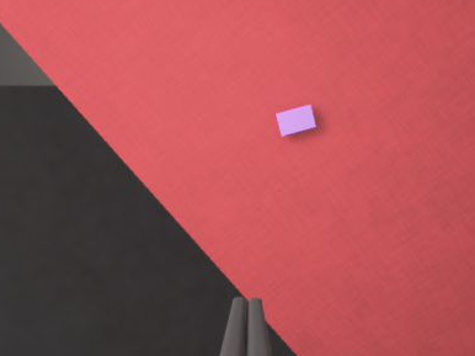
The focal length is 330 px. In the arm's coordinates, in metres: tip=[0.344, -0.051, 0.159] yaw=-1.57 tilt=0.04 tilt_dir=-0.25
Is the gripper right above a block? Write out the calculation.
Block: pixel (295, 120)
Where the gripper would land: (249, 156)
Error right in the picture ≈ 0.047 m
Error up in the picture ≈ 0.042 m
Picture right, in the arm's axes = (cos(yaw), sin(yaw)) = (cos(-1.57), sin(-1.57)) = (0.001, -1.000)
Picture up, in the arm's axes = (-sin(yaw), cos(yaw)) = (1.000, 0.001)
Move = error right · picture right + error up · picture up = 0.047 · (0.001, -1.000) + 0.042 · (1.000, 0.001) = (0.042, -0.047) m
Target = tip + move = (0.344, -0.051) + (0.042, -0.047) = (0.386, -0.098) m
Length of the move = √(0.042² + (-0.047)²) = 0.063 m
Lined up (within 0.02 m)? 0.063 ≥ 0.02, so no
